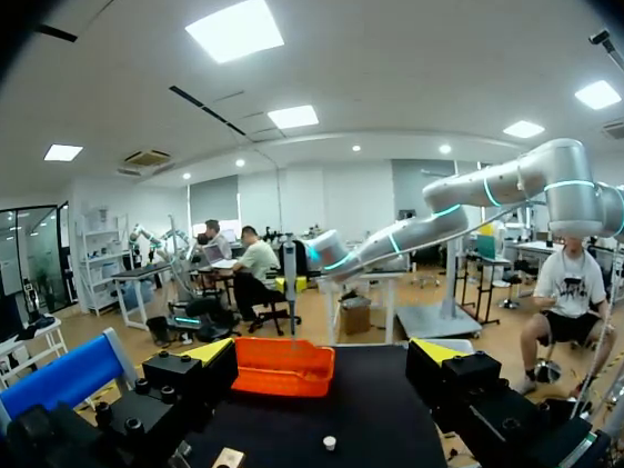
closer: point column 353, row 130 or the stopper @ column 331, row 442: The stopper @ column 331, row 442.
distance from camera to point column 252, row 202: 5.66 m.
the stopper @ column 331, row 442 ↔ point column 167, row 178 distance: 5.86 m.
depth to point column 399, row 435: 0.31 m.
